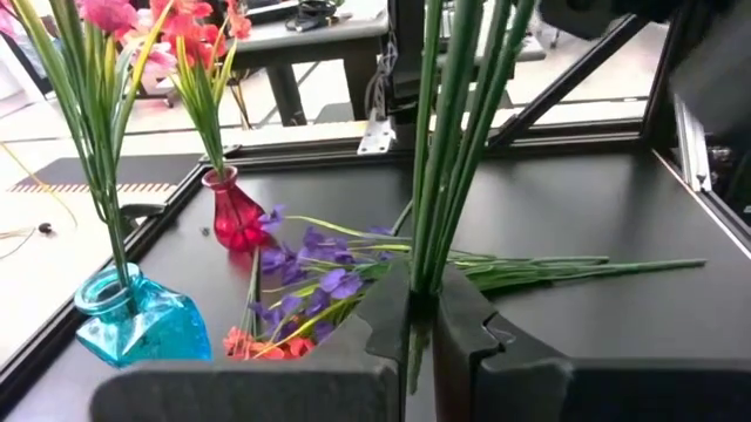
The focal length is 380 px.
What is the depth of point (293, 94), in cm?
206.8
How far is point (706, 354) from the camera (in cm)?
30.5
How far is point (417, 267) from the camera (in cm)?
9.6
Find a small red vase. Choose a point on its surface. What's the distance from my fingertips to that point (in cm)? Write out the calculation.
Where the fingertips would meet: pixel (414, 280), depth: about 11.0 cm
Small red vase: pixel (238, 232), depth: about 47.9 cm
Forward = object depth - fingertip depth = 47.9 - 11.0 = 36.9 cm
Right of the fingertips: about -18.7 cm
Down from the fingertips: about 0.4 cm
Distance = sqrt(forward^2 + right^2 + down^2) = sqrt(36.9^2 + (-18.7)^2 + 0.4^2) = 41.4 cm
